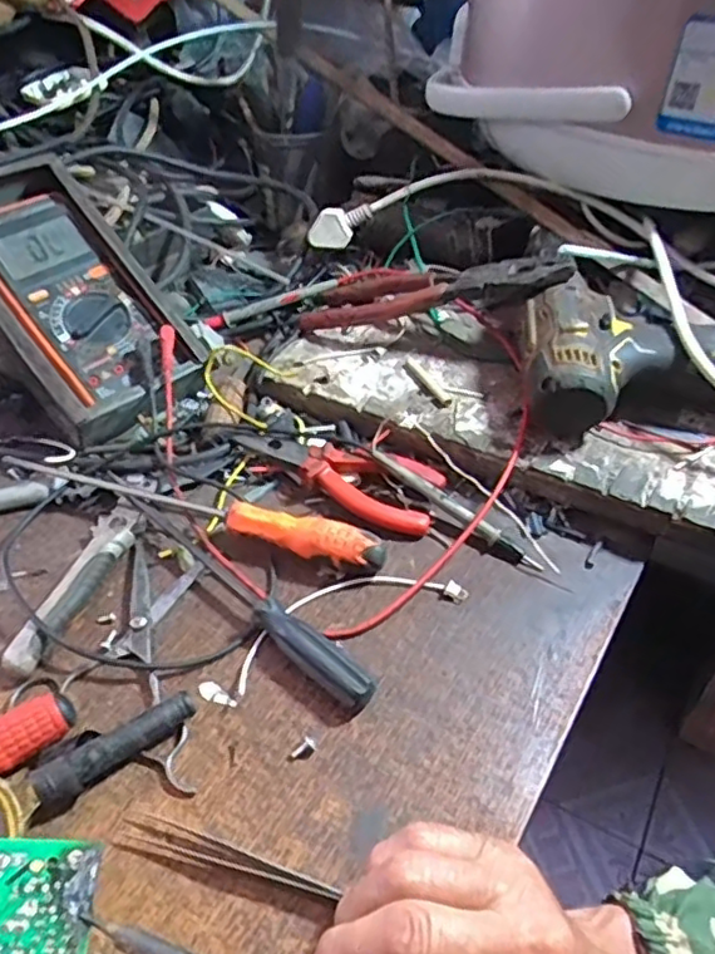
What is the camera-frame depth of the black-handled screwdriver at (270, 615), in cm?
40.8
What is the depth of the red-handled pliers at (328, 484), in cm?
46.8
